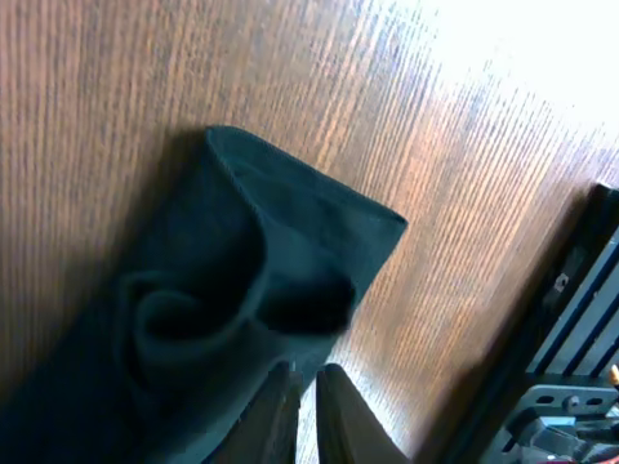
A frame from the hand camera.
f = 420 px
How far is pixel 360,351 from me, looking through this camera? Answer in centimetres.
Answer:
I'd estimate 21.6 centimetres.
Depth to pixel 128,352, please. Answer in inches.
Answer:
It's 6.8 inches away.
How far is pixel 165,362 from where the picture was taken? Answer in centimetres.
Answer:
17.0 centimetres, roughly.
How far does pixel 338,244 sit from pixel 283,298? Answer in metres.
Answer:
Roughly 0.031 metres in a straight line.
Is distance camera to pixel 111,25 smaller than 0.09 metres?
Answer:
No.
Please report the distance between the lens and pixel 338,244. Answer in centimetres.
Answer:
That's 17.1 centimetres.
